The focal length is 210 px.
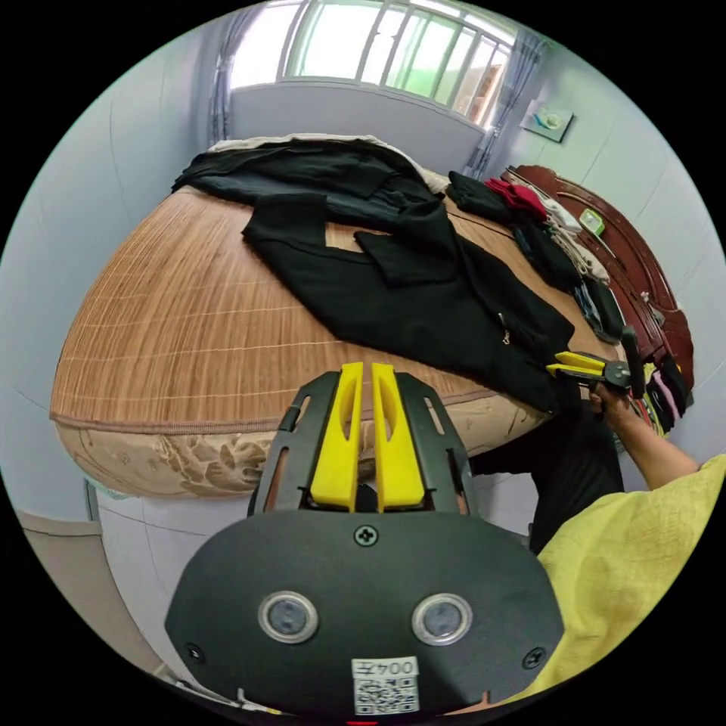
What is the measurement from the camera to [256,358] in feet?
1.001

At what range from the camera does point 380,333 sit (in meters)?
0.362

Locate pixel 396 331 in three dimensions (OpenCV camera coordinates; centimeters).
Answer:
(5.6, -6.9, 37.2)

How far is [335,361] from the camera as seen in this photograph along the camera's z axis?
0.333 meters

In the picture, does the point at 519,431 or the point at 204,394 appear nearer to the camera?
the point at 204,394

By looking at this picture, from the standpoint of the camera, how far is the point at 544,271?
0.744m

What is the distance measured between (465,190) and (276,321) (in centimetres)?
135.4

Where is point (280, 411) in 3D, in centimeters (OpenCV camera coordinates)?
(-11.5, 5.6, 27.7)

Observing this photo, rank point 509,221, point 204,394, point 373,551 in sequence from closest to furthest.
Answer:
1. point 373,551
2. point 204,394
3. point 509,221

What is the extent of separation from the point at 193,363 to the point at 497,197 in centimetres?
168.5

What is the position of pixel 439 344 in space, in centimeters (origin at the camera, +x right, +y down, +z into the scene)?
(13.8, -4.9, 38.2)

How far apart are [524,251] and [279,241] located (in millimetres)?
1150

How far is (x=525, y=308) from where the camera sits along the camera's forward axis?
490mm

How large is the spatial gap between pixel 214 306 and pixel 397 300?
358 millimetres

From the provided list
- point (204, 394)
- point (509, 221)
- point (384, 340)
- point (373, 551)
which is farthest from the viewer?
point (509, 221)

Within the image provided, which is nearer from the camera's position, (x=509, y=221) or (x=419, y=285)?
(x=419, y=285)

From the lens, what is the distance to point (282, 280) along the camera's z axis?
392 mm

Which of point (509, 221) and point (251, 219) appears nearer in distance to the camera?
point (251, 219)

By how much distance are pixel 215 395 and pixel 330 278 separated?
30.1 centimetres

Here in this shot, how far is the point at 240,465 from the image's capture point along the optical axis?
0.825 feet

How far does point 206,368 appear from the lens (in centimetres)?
27.5

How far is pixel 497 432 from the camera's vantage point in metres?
0.387

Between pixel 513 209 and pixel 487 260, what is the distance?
98.0 centimetres
